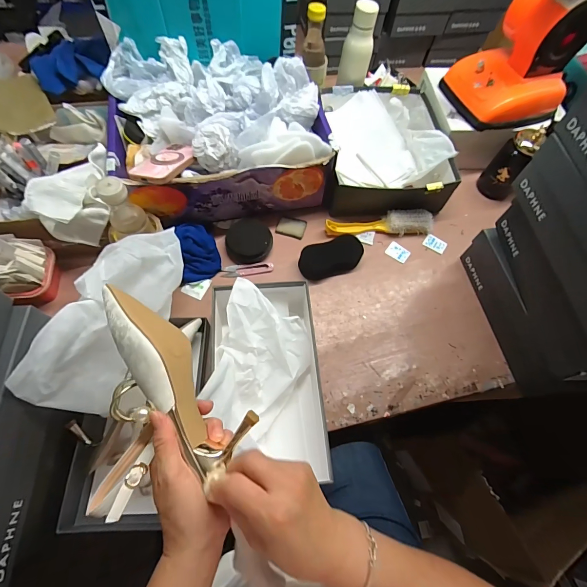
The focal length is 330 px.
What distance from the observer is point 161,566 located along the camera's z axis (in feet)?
0.884

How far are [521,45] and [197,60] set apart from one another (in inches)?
24.94

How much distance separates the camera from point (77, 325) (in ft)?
1.407

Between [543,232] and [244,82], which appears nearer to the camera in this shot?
[543,232]

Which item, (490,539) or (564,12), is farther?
(490,539)

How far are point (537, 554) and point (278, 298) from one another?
841 millimetres

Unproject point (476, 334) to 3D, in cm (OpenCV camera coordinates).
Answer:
(34.3, 7.6, 61.0)

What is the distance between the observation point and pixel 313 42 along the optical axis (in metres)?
0.773

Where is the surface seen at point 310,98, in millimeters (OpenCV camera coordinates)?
(31, -365, 607)

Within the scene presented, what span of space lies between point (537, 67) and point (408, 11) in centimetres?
37.9

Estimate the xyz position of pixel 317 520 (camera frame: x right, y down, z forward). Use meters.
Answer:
(0.020, 0.190, 0.272)

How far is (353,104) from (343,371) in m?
0.628

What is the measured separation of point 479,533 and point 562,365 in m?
0.633

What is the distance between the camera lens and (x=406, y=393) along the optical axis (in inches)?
21.93

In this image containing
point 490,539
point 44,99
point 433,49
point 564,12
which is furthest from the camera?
point 433,49

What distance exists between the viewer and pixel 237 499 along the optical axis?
253mm

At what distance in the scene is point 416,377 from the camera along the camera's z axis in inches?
22.24

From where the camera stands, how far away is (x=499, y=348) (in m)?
0.597

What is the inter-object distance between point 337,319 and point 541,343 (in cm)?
32.1

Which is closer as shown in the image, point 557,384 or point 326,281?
point 557,384

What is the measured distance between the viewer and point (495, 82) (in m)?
0.661

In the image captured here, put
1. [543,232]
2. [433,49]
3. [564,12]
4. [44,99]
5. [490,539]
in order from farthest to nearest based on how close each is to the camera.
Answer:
[433,49] → [490,539] → [44,99] → [564,12] → [543,232]

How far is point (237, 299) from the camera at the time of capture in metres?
0.507
